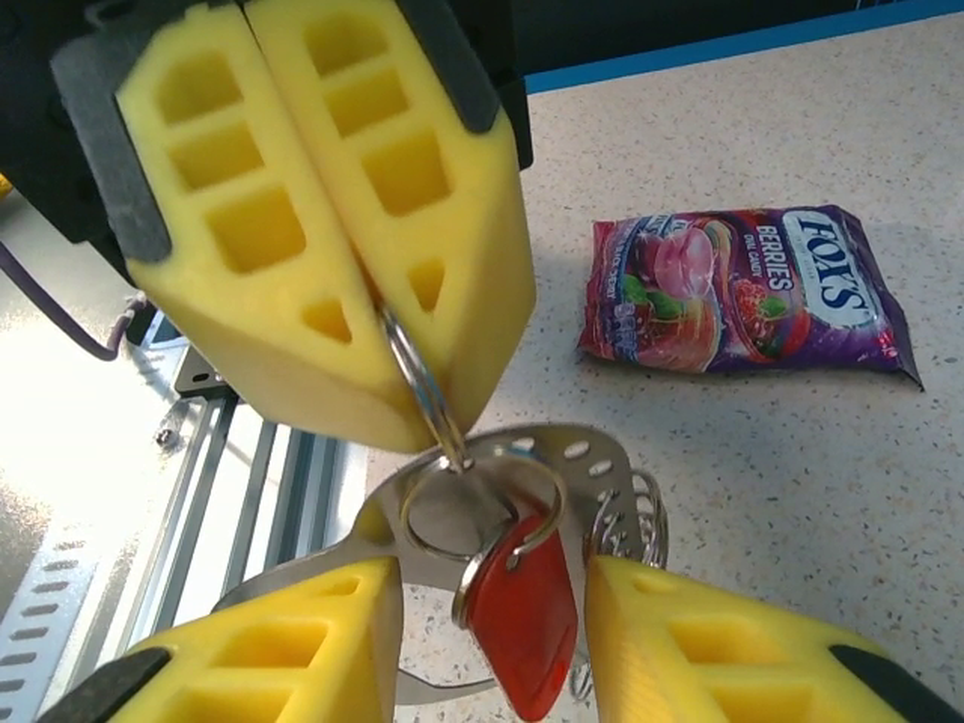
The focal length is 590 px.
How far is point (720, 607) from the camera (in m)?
0.07
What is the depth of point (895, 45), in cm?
51.5
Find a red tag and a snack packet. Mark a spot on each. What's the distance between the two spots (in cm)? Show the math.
Red tag: at (520, 610), depth ≈ 9.9 cm
Snack packet: at (755, 286), depth ≈ 30.2 cm
Offset across the image ≈ 15.7 cm
Depth offset = 30.2 - 9.9 = 20.3 cm
Distance = sqrt(offset across the image^2 + depth offset^2) = sqrt(15.7^2 + 20.3^2) = 25.7 cm
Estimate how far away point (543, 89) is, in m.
0.59
